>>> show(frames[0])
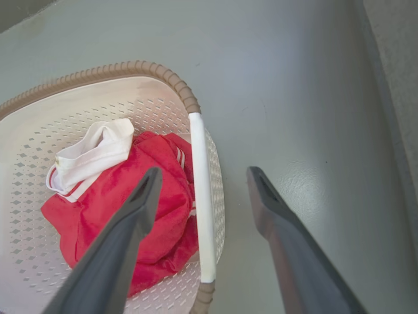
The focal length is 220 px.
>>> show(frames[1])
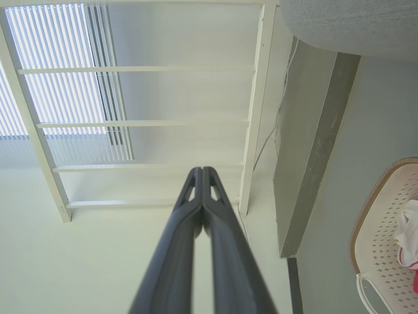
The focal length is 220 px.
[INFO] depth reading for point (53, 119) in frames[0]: 0.184 m
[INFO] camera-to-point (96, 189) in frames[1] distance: 1.014 m
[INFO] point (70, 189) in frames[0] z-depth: 0.163 m
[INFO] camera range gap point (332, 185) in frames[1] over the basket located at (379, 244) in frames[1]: 0.295 m
